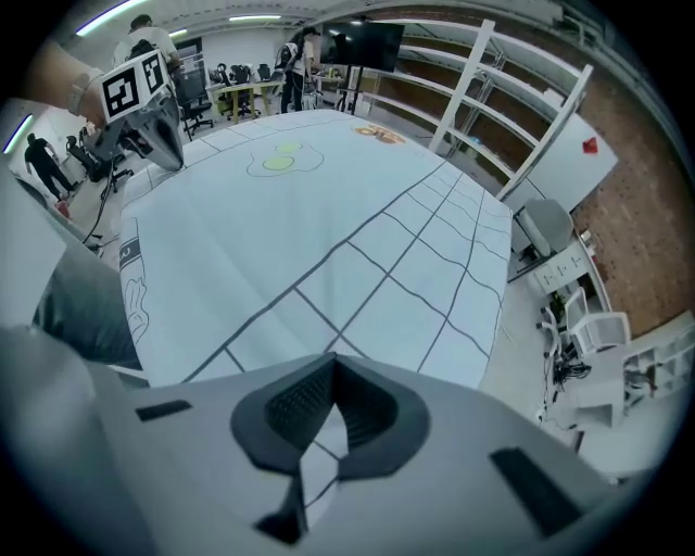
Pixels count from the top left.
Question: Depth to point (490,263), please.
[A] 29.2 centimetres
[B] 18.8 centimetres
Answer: [A]

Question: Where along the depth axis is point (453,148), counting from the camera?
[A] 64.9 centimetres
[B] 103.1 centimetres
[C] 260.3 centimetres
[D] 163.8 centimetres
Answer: [D]

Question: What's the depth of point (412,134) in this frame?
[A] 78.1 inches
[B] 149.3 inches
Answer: [A]

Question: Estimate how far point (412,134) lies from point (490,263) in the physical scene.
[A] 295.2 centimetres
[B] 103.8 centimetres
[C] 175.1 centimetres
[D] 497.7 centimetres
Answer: [A]

